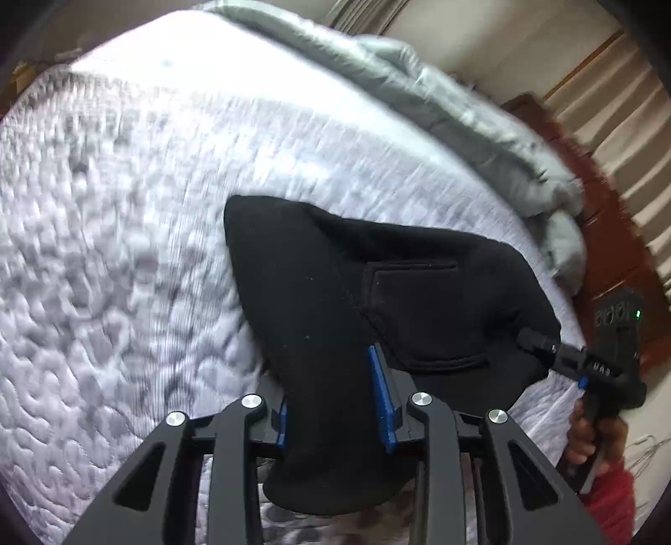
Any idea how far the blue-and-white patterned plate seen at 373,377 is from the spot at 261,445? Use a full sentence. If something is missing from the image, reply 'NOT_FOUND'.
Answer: NOT_FOUND
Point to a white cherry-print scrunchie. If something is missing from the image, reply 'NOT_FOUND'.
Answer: NOT_FOUND
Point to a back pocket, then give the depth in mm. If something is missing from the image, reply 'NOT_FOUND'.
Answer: 420,319, 175mm
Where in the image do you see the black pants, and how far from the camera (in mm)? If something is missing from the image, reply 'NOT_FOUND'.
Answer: 336,319, 139mm
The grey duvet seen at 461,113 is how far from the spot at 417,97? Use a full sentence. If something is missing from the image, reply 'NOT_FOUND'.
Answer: From the spot at 417,97 to the grey duvet seen at 461,113 it is 163mm.
